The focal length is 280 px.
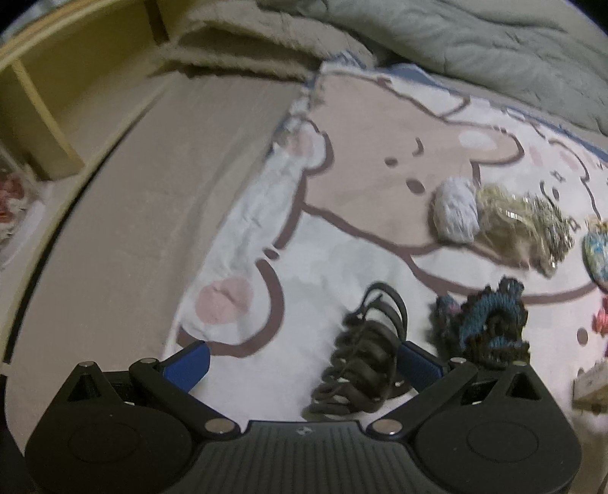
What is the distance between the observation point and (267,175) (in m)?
0.302

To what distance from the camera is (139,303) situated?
269 millimetres

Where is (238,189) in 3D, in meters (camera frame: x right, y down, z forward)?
(-0.081, -0.109, 0.336)

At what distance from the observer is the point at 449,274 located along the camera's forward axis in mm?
248

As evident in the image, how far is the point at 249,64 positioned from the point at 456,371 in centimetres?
65.1

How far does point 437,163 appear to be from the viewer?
1.078ft

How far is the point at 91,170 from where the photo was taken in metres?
0.375

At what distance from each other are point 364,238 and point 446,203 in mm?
94

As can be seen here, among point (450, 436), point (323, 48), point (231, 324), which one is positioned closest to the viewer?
point (450, 436)

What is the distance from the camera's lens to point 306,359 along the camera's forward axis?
0.216 metres

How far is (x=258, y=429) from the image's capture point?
60 millimetres

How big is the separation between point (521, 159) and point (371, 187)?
277mm

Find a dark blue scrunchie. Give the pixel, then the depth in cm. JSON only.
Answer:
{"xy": [490, 323], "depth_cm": 17.8}

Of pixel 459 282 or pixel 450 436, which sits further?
pixel 459 282

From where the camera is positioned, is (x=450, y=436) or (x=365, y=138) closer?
(x=450, y=436)

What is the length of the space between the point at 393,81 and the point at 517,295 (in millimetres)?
405

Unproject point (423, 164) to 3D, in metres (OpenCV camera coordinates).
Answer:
(0.158, -0.148, 0.329)

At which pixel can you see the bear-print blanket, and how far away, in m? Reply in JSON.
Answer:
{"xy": [342, 189], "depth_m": 0.306}

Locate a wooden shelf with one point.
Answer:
(57, 95)

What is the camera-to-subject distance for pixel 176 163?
1.234 feet
